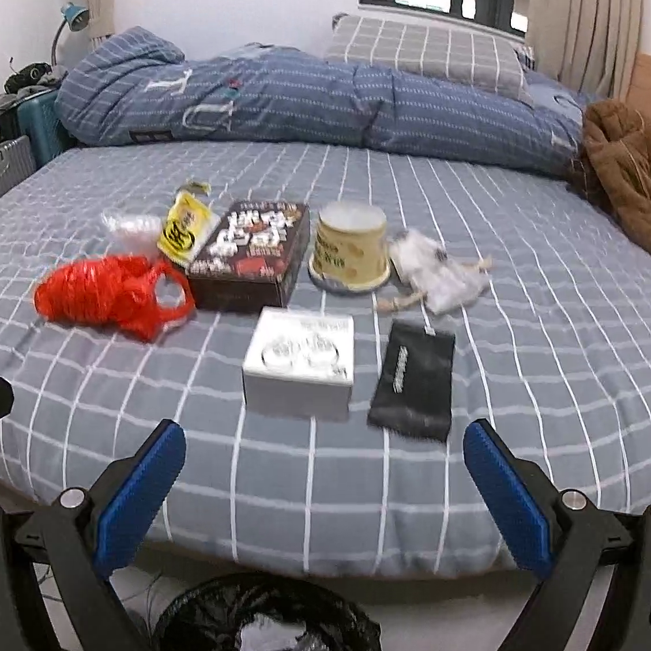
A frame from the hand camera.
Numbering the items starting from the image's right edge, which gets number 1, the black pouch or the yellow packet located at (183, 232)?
the black pouch
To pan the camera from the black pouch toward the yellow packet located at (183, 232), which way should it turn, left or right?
left
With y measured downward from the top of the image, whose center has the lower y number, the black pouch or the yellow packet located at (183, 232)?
the yellow packet
